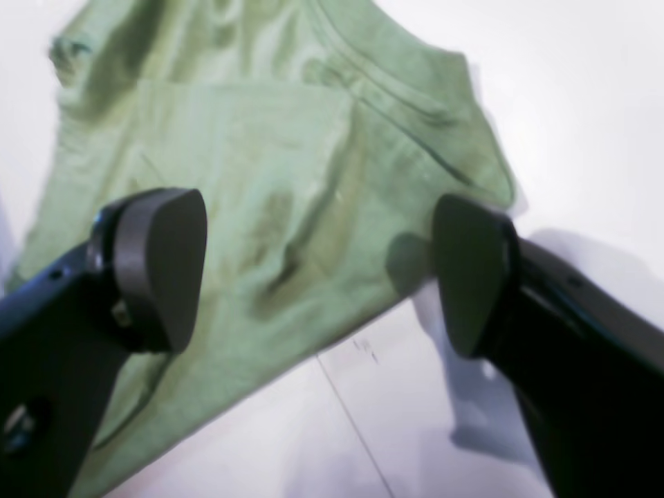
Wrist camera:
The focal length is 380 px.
| Euclidean distance point x=512, y=471 to point x=222, y=467 (inches) | 9 |
| point x=465, y=171 depth from viewpoint (inches) | 7 |
| distance from camera to point x=260, y=66 (inches) | 10 |
| point x=222, y=467 to point x=512, y=471 depth separation (inches) | 5 |
